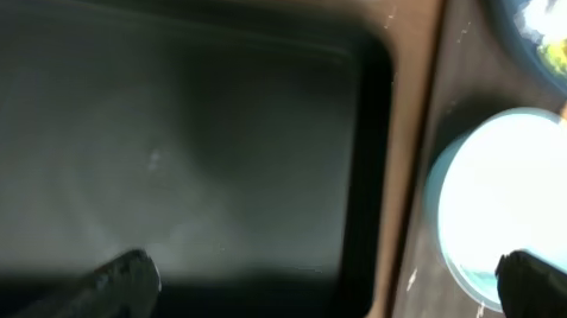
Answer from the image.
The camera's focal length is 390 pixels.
Query: how much sideways and how much vertical for the gripper to target the plate at (512, 39)
Roughly is fine.
Result: right: 5 in; up: 1 in
Query: Find: distance between gripper tips and the bowl at (522, 199). Roughly is fine.
Result: 10 in
Query: Am I, at my fingertips, closer than 4 in to the black tray at (156, 134)? Return a boolean.
Result: false
Query: If I'm looking through this camera, how far away is the plate at (512, 39)? Roughly is fine.
Result: 11 in
